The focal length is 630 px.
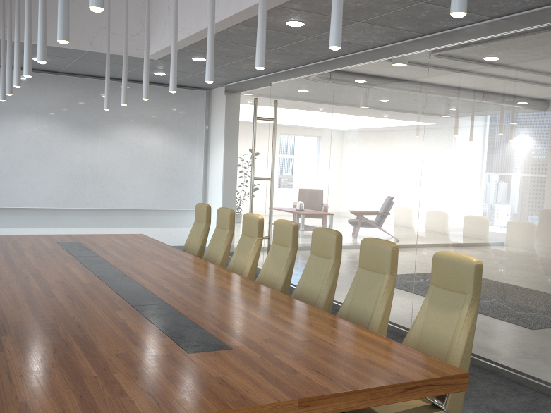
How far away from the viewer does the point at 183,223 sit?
13251 mm

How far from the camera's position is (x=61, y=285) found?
5.11 m

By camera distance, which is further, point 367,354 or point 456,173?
point 456,173

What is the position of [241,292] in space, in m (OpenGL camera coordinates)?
(-0.28, -0.71, -5.16)

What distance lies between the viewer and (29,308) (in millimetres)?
4300

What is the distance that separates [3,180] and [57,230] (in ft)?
4.40

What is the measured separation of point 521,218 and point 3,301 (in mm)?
4509

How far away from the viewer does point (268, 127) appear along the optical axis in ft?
35.1

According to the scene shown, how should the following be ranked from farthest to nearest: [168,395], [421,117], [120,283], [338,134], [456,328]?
[338,134]
[421,117]
[120,283]
[456,328]
[168,395]

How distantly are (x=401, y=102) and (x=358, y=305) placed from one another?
334 cm

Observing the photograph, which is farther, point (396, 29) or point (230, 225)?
point (230, 225)

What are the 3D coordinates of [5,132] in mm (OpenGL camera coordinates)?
(-4828, 1326, -11402)

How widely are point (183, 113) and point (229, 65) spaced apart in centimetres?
311

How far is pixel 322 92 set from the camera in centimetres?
914

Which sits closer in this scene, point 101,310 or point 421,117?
point 101,310

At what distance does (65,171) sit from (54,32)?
12.0 feet

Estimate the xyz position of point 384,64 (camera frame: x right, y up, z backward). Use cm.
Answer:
(136, 177, -782)

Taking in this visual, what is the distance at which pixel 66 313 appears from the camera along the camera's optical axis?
4187 millimetres

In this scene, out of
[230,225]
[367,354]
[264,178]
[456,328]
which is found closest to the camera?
[367,354]

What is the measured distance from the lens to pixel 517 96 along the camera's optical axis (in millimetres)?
5934

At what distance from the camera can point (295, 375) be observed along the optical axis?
3.11 m

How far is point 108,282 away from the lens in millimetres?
5337

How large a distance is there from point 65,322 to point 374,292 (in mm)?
2288
